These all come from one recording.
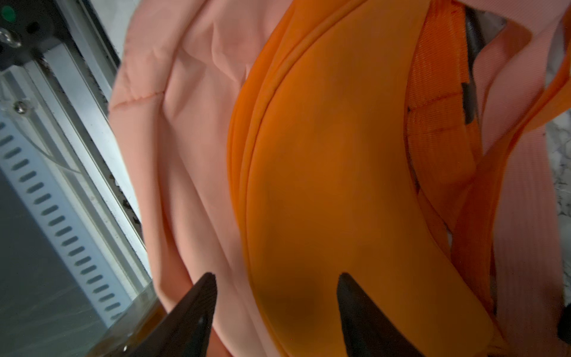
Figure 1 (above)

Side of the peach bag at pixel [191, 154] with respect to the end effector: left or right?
left

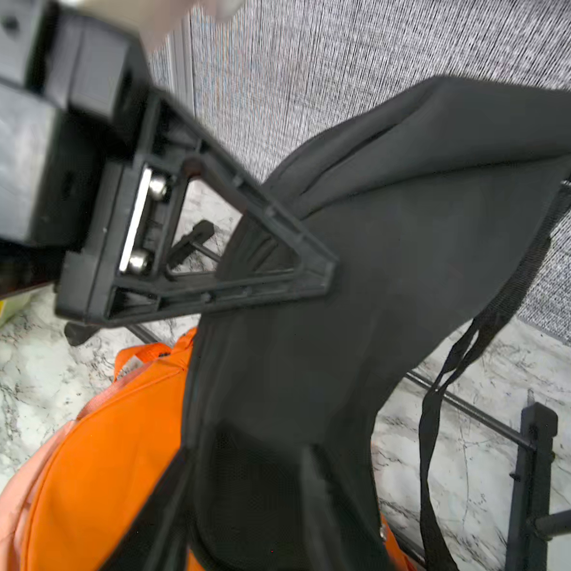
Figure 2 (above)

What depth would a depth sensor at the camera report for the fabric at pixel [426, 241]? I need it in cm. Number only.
11.8

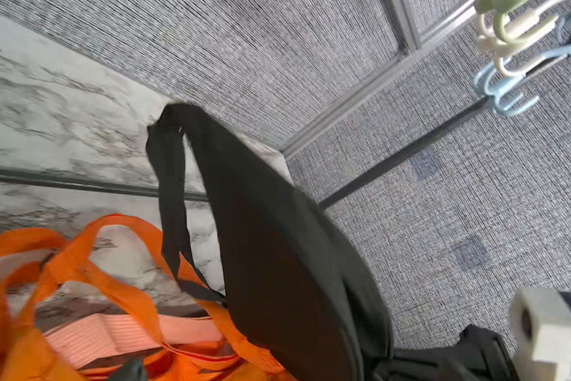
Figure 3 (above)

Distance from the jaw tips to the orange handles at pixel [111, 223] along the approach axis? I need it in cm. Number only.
25.2

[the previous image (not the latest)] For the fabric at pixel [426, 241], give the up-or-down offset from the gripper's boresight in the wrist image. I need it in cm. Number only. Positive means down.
-4.8

